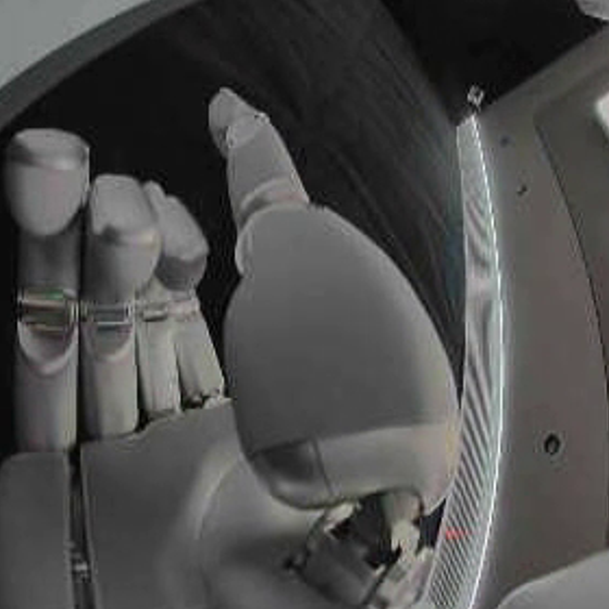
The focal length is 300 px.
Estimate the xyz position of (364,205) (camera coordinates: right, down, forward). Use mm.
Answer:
(231, -288, 1078)

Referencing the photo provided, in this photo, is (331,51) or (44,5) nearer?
(44,5)

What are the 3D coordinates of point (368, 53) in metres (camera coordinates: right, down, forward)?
(0.447, -1.153, 1.480)

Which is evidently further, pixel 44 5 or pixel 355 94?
pixel 355 94

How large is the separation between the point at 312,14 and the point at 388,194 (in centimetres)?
77.4

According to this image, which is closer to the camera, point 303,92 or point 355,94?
point 303,92

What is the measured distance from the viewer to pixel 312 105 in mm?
958

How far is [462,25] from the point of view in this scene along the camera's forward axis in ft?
6.820

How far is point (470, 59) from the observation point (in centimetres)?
223.6

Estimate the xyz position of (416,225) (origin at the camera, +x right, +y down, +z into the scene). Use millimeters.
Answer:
(561, -291, 1403)

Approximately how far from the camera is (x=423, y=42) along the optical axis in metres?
2.254

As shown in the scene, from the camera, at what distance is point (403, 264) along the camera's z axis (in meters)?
1.209

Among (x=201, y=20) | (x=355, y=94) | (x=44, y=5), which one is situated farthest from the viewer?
(x=355, y=94)

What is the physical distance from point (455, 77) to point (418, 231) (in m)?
1.942

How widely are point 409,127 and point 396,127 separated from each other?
23.8cm

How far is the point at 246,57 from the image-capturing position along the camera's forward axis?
30.05 inches

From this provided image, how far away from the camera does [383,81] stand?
60.33 inches

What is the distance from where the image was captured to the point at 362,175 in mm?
1108

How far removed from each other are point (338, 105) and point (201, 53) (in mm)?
623

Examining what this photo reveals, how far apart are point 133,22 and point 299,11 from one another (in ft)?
3.924

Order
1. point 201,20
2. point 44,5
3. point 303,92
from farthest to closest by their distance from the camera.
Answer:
point 303,92 > point 201,20 > point 44,5

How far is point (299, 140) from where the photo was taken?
2.855 ft

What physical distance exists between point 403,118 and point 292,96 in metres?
1.031
